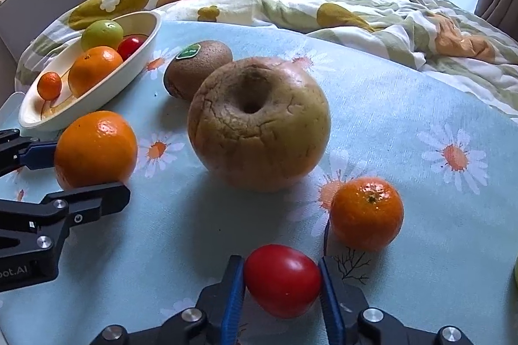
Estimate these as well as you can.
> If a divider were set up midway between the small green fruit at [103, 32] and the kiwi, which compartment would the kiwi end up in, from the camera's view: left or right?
right
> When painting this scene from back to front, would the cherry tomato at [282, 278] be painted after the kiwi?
yes
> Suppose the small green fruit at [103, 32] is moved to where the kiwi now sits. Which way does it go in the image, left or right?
right
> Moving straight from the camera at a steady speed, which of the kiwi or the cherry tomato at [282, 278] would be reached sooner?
the cherry tomato
